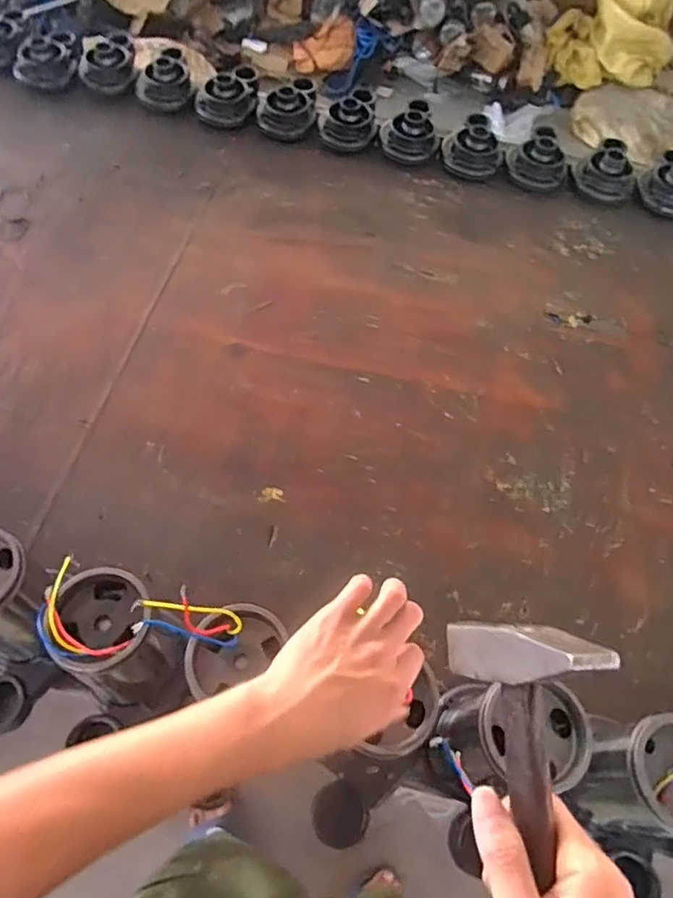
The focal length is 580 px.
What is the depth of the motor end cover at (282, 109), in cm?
116.9
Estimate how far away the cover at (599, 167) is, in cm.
111.3
